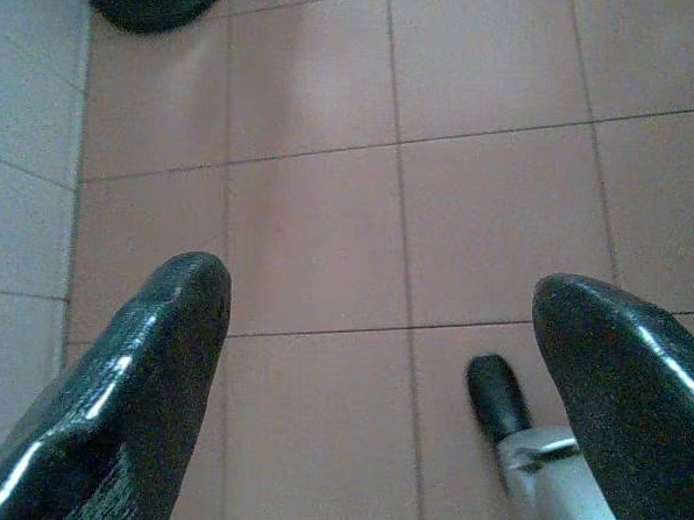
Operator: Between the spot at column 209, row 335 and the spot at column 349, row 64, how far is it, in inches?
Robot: The distance is about 32.9 inches.
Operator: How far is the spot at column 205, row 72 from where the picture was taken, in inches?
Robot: Around 35.4 inches.
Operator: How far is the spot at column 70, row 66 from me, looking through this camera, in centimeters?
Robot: That's 87.7 centimeters.
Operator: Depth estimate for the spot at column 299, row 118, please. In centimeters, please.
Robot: The depth is 84.2 centimeters.
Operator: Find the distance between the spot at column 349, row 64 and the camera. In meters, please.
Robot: It's about 0.840 meters away.
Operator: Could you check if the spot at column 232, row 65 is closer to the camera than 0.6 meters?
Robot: no
